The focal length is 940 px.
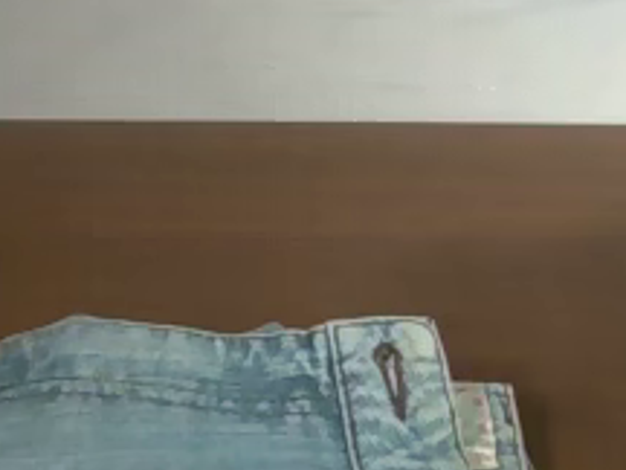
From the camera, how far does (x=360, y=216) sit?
526mm

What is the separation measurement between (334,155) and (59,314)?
209 millimetres

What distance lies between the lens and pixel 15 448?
0.304 metres

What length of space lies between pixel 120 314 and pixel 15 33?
0.275 metres

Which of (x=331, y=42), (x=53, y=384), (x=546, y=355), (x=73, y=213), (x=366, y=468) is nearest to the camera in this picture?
(x=366, y=468)

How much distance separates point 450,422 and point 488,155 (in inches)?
11.57

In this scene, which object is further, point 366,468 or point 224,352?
point 224,352

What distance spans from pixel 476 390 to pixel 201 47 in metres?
0.362

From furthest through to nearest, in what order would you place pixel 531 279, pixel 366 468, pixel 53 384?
pixel 531 279
pixel 53 384
pixel 366 468

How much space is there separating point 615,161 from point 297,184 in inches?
7.64

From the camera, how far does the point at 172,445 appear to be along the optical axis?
0.302 m

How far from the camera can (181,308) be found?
1.507ft

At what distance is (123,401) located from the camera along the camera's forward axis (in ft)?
1.032

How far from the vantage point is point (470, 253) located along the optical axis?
1.584 feet

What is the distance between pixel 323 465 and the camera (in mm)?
299

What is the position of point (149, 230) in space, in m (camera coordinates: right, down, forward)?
(-0.088, -0.001, 0.529)

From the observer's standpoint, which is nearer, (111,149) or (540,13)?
(540,13)

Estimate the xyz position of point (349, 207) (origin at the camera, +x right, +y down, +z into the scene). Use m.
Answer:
(0.022, -0.015, 0.537)

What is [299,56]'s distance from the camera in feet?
2.051

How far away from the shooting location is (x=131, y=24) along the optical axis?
0.634 metres

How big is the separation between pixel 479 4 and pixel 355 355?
33.0 cm

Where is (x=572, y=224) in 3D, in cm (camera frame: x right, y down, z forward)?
(14.1, -0.5, 50.2)

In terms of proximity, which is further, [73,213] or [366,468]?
[73,213]
